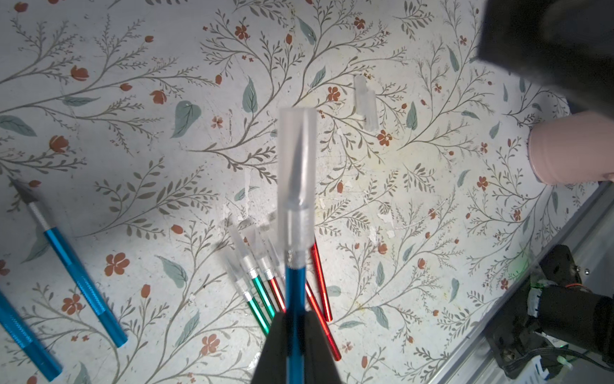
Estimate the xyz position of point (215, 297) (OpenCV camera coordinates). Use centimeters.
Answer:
(-7.8, 8.4, 20.0)

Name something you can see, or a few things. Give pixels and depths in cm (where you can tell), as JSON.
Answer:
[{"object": "blue knife", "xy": [296, 291], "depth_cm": 7.5}, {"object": "clear cap", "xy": [296, 151]}]

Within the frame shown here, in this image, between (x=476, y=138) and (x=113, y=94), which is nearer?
(x=113, y=94)

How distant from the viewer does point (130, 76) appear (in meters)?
0.18

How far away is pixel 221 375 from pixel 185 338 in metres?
0.04

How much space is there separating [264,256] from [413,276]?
17.8cm

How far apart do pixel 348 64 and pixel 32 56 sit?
27.0 cm

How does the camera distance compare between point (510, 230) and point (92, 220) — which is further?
point (510, 230)

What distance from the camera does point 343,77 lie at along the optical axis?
0.26 meters

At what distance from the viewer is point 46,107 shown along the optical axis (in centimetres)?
16.2

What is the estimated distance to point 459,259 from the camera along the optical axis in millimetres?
309

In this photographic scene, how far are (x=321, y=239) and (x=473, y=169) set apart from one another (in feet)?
0.77

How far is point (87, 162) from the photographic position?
170 mm

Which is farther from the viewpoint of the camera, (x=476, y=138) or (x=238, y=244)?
(x=476, y=138)

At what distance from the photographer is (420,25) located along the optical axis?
31.0 cm

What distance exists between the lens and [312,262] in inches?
9.23

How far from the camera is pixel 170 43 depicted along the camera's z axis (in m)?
0.20

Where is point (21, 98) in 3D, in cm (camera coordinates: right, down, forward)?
(-20.5, -6.3, 15.7)
